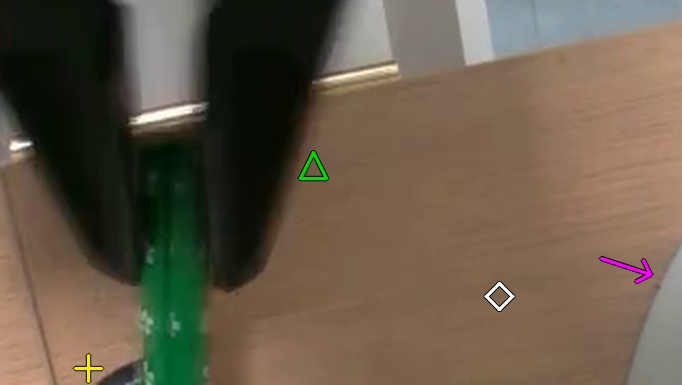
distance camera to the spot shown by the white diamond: 14.6 cm
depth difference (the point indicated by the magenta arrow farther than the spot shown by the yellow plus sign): 3.3 cm
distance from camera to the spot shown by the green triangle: 13.3 cm
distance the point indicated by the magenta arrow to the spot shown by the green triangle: 7.6 cm
